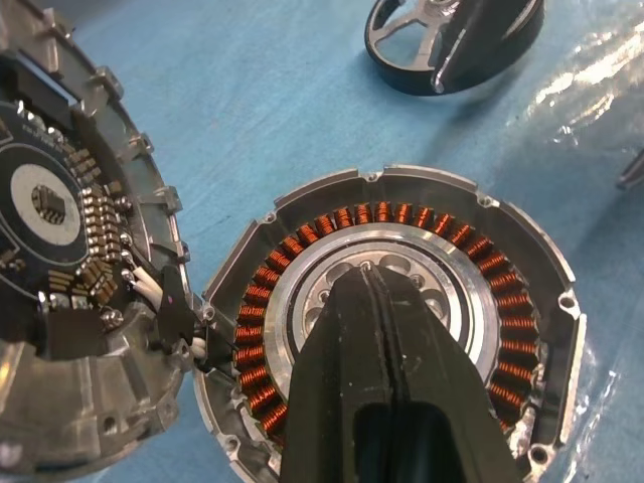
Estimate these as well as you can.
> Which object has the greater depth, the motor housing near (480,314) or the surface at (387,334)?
Comparing the motor housing near (480,314) with the surface at (387,334), the object at greater depth is the motor housing near (480,314).
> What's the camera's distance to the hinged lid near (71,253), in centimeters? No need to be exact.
The camera is separated from the hinged lid near (71,253) by 8 cm.
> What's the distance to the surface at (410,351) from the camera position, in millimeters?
The depth of the surface at (410,351) is 64 mm.
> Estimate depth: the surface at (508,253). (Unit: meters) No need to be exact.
The camera is separated from the surface at (508,253) by 0.11 m.
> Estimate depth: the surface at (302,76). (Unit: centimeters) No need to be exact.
The camera is separated from the surface at (302,76) by 22 cm.
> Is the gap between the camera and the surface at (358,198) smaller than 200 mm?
yes
